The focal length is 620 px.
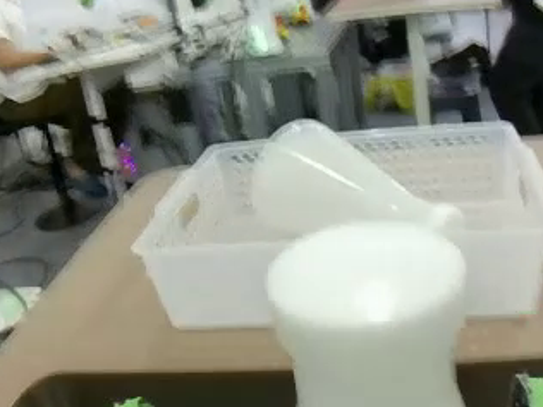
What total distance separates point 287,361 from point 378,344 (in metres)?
0.281

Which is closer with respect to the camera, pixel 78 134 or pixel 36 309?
pixel 36 309

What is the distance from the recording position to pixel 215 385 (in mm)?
359

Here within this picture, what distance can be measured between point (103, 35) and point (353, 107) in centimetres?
131.8

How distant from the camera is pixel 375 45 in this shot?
13.077ft

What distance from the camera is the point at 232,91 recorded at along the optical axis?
2398 millimetres

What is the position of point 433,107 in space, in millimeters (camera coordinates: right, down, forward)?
(700, -427, 2639)

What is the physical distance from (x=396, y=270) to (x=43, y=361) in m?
0.383

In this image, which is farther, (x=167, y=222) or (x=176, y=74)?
(x=176, y=74)

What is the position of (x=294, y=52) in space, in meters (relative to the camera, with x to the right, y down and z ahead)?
(0.077, -0.543, 2.195)

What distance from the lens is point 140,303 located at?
513mm

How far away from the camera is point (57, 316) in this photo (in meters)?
0.516

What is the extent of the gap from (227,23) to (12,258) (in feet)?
4.920

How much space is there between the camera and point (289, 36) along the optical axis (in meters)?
2.464

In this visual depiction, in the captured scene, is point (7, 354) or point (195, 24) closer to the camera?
point (7, 354)

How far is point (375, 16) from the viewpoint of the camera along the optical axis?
2.014 m

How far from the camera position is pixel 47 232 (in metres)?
2.987

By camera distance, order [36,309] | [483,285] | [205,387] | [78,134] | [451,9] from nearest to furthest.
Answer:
[205,387] < [483,285] < [36,309] < [451,9] < [78,134]

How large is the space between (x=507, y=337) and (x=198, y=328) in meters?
0.225

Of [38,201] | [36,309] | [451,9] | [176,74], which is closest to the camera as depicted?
[36,309]

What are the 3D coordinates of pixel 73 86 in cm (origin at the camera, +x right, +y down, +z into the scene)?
(-93.1, -55.5, 280.4)

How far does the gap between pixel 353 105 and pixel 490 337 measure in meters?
2.533

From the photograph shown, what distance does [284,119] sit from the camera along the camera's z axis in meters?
2.802
